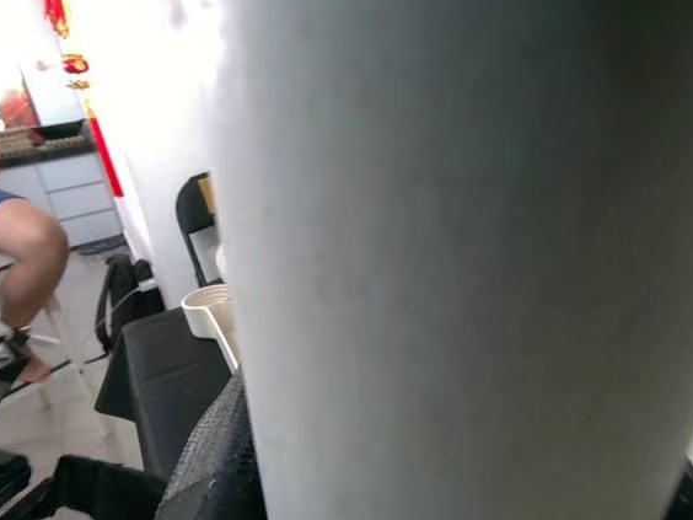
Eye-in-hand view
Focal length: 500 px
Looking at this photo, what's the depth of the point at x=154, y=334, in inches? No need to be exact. Somewhere near 29 inches.
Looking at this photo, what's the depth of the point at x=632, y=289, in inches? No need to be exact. Somewhere near 2 inches.
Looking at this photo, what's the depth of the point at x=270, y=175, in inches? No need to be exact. Somewhere near 2 inches.
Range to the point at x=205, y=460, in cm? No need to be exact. Around 6 centimeters.
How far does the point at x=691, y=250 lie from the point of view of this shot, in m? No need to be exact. It's roughly 0.04 meters from the lens.
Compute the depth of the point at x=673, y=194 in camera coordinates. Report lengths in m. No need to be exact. Roughly 0.04 meters from the viewpoint.
